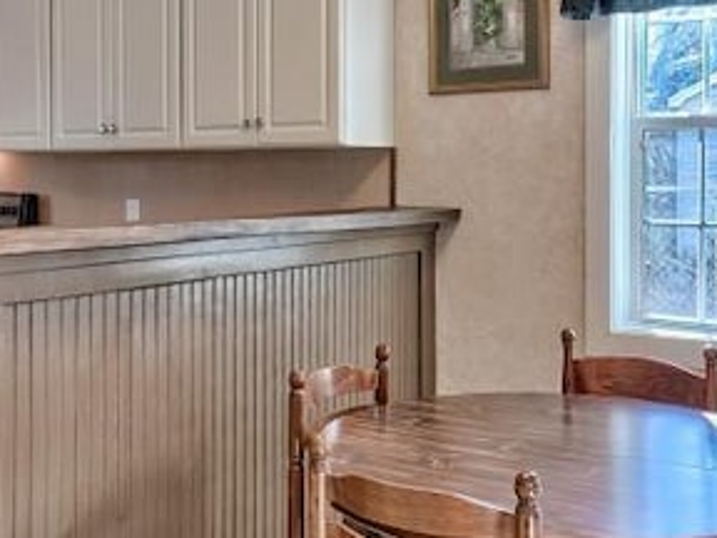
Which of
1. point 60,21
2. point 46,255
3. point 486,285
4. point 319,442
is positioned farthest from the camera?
point 60,21

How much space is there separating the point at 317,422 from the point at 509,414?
0.47m

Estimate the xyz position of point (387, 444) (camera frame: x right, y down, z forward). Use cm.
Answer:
(6, 38, 218)

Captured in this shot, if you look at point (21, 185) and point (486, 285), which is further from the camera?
point (21, 185)

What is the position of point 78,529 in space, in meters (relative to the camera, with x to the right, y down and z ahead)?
(-0.65, 0.61, 2.35)

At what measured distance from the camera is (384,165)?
3801 mm

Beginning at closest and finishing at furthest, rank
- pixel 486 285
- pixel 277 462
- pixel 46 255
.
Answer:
pixel 46 255 → pixel 277 462 → pixel 486 285

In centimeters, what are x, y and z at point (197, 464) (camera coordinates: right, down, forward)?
(-43, 52, 270)

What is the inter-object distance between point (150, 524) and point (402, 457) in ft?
2.67

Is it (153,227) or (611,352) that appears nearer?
(153,227)

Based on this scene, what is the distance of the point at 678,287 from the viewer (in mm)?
3275

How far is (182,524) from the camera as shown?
2.65m

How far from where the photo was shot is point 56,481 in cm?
229

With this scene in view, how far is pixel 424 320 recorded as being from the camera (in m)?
3.66

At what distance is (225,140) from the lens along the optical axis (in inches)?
149

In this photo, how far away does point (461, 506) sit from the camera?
1573 millimetres

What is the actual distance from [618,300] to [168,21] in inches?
79.5

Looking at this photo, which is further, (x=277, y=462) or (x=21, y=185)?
(x=21, y=185)

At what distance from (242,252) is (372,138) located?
3.43 ft

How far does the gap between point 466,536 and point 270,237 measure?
4.64 ft

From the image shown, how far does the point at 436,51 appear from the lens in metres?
3.62

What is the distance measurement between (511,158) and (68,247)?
1.77 m

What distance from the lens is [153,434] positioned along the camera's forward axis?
2.56 meters
